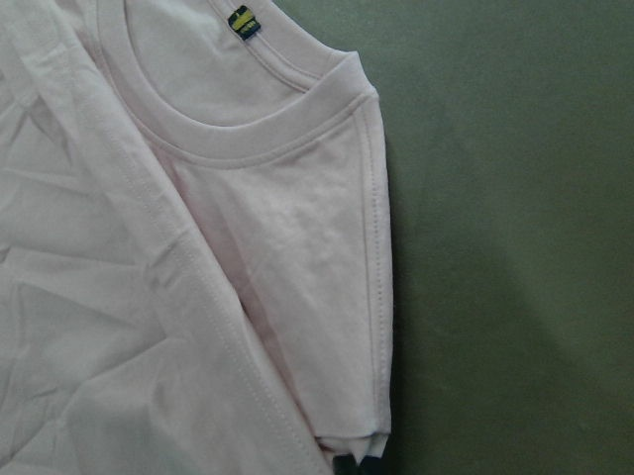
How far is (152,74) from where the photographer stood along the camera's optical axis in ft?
0.783

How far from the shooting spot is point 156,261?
22.3cm

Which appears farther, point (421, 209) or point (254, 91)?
point (254, 91)

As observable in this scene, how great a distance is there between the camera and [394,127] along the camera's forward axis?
211 mm

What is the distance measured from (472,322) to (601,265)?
2.26 inches

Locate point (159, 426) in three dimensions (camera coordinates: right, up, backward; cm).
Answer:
(-7.4, -8.9, -21.3)

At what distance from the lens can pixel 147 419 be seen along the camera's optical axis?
0.214 meters

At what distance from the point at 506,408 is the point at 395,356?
49 mm

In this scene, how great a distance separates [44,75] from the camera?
0.823 feet

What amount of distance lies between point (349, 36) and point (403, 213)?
90 mm

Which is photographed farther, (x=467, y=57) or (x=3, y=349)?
(x=3, y=349)

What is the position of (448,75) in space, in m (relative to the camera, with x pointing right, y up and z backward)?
(0.059, 0.073, -0.209)

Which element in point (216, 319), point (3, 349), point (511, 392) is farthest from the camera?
point (3, 349)

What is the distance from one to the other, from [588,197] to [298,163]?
0.127 metres

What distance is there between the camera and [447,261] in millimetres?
201

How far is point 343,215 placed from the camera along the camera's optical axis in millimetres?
211

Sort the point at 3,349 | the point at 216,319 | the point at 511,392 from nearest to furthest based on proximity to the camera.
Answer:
the point at 511,392 → the point at 216,319 → the point at 3,349

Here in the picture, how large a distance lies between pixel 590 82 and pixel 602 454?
0.507ft

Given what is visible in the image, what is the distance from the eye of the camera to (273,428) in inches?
7.79

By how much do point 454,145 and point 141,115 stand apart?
0.517 feet

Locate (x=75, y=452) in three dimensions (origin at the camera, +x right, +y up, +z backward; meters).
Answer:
(-0.117, -0.104, -0.220)

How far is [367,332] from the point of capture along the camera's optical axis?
0.203 metres
